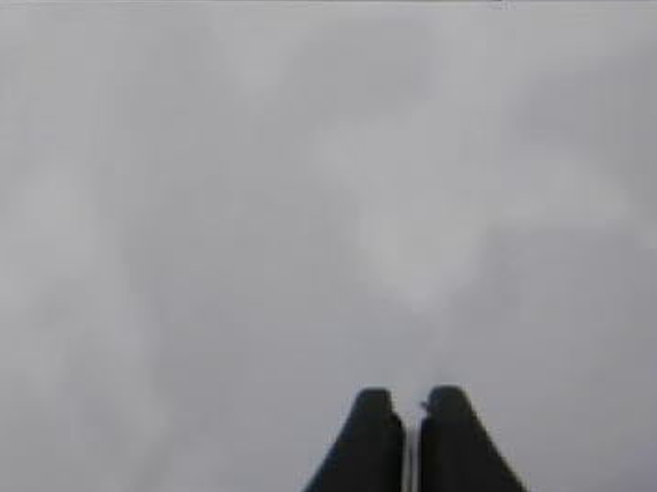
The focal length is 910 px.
Operator: What's the camera's distance to pixel <260, 479> in centimeters?
Robot: Around 31.3 cm.
Operator: What's the camera's distance to pixel <119, 398> in centimeters?
Robot: Around 35.6 cm.
Operator: What's the camera's distance to pixel <167, 205> in centimeters?
Robot: Around 39.2 cm.
